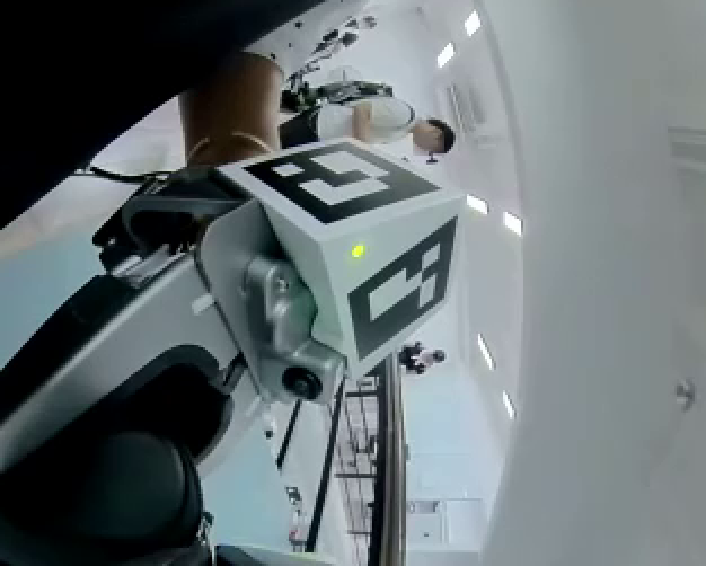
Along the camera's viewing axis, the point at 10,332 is 7.5 inches out.
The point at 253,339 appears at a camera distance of 5.2 inches.
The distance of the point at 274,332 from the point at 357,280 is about 1.5 inches.
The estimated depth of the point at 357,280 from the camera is 5.2 inches.
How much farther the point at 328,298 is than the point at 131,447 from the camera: 1.7 inches.
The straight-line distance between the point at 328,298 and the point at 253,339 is 1.3 inches.
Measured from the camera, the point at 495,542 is 160.2 inches away.
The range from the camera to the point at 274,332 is 5.2 inches.
